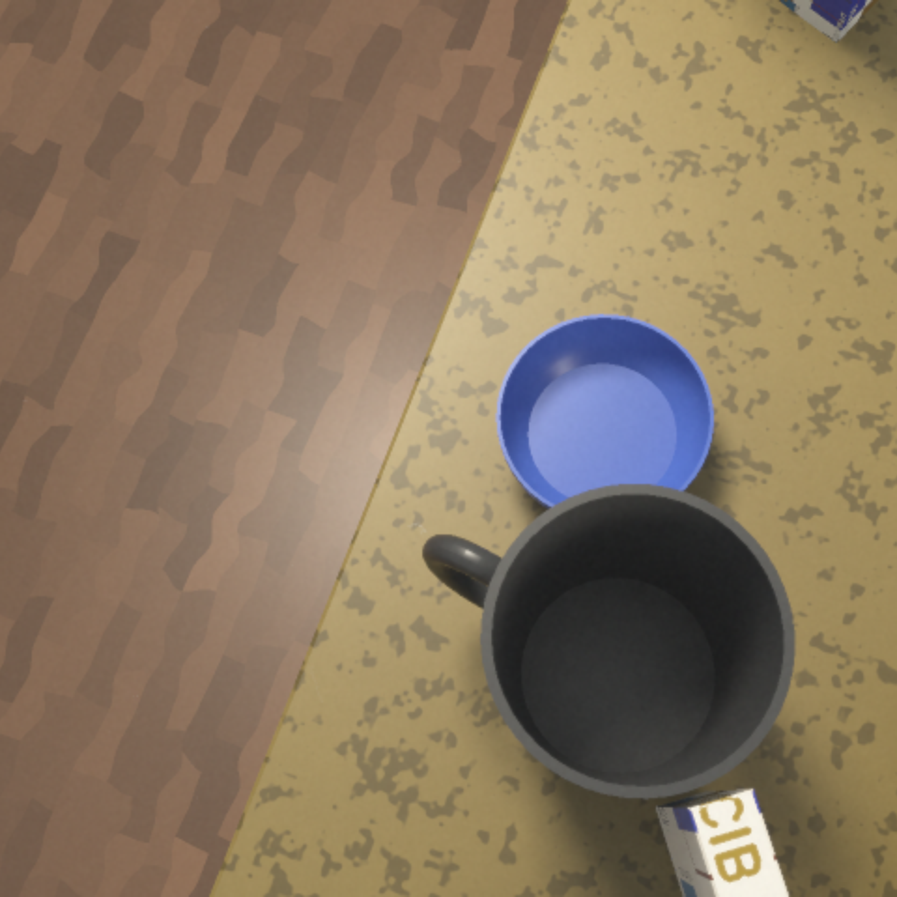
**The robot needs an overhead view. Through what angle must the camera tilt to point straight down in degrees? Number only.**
17

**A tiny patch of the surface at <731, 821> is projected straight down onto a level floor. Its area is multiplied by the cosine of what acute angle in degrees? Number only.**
0

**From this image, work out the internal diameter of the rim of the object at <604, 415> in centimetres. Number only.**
7.9

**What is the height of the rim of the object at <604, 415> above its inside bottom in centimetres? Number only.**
2.4

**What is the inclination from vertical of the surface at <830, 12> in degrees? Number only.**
0

